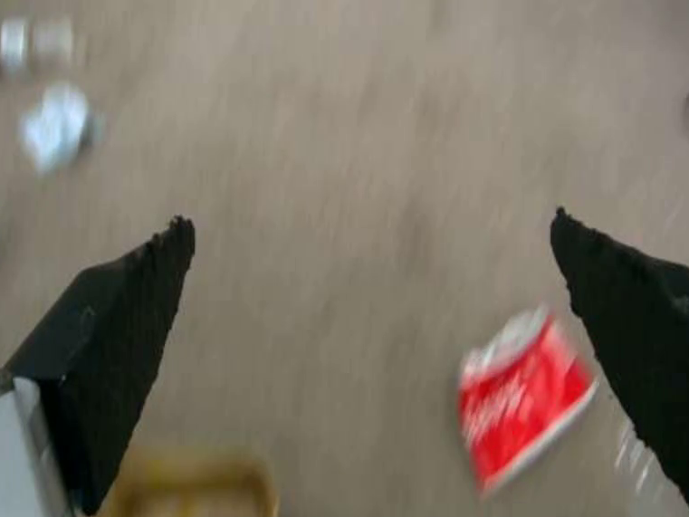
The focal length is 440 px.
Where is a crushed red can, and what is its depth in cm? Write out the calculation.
Position in the image: (527, 386)
Edge pixels: (463, 437), (572, 348)
Size in pixels = √((572 - 463)² + (437 - 348)²) = 141 px
True size ≈ 14.8 cm
Distance = focal length × true size / size in pixels = 440 × 14.8 / 141 = 46.2 cm
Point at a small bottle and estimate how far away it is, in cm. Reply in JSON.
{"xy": [26, 46], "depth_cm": 78.2}
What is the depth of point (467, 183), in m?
0.659
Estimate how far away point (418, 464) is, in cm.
46.7
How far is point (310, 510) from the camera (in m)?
0.447
